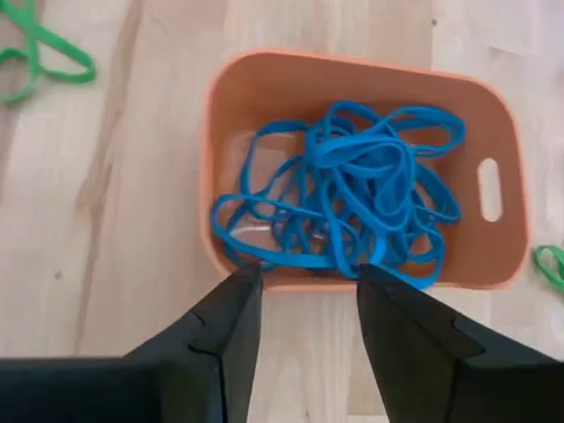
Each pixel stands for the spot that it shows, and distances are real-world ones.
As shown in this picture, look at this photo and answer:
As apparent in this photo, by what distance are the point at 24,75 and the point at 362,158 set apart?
17.6 centimetres

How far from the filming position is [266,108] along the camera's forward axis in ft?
0.657

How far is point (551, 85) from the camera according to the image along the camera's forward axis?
0.936 ft

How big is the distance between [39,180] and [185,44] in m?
0.107

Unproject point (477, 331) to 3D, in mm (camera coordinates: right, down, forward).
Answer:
(35, 22, 69)

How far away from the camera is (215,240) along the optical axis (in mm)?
169

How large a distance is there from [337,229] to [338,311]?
0.053 m

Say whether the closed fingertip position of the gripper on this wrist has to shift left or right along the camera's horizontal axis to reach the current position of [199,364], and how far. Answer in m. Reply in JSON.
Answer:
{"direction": "left", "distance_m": 0.021}

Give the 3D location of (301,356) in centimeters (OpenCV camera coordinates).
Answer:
(1.0, 7.8, 20.4)

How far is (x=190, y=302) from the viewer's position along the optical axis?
0.194m

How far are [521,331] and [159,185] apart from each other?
240 mm

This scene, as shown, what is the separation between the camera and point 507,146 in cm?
19.4

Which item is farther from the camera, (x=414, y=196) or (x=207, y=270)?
(x=414, y=196)

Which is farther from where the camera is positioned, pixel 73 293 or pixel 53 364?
pixel 73 293

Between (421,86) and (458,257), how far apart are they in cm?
9.3

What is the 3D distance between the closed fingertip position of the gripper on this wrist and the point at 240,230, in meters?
0.099

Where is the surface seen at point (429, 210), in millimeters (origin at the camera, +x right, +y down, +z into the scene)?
(81, 0, 209)

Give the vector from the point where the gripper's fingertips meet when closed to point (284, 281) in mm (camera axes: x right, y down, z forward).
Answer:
(-8, 13, 66)

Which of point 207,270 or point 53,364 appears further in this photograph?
point 207,270

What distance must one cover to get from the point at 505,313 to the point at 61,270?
0.850 ft

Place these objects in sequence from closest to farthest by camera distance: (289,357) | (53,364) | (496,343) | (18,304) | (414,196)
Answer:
(53,364)
(496,343)
(18,304)
(289,357)
(414,196)

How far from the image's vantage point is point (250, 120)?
0.674ft

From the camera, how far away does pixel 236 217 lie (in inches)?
7.84

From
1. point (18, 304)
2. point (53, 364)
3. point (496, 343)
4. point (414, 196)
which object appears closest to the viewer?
point (53, 364)

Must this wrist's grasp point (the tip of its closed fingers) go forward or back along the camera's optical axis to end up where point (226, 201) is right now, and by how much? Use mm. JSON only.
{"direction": "forward", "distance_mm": 88}

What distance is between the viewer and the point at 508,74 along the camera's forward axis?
0.276 meters

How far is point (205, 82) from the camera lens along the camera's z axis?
0.215 meters
